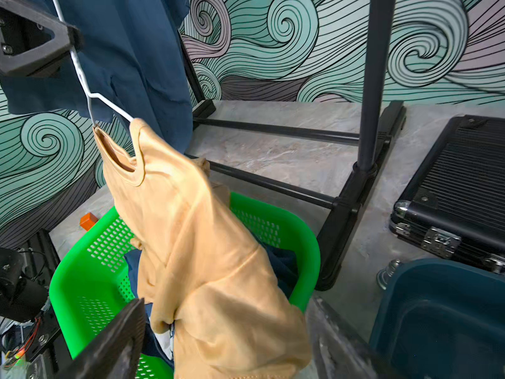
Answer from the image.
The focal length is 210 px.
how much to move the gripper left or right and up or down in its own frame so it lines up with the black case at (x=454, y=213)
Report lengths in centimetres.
Right: 25.6 centimeters, down: 4.2 centimeters.
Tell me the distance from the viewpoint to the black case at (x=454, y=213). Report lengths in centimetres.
Roughly 23.5 centimeters.
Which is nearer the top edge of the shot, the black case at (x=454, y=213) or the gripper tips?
The black case at (x=454, y=213).
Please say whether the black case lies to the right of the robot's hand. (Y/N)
Y.
